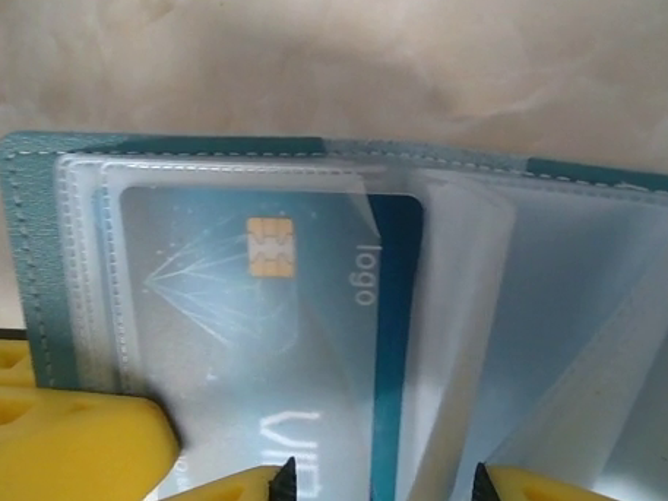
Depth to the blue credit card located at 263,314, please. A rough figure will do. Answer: 11 centimetres
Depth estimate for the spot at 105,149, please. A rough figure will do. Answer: 10 centimetres
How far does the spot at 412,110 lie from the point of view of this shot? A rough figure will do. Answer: 11 centimetres
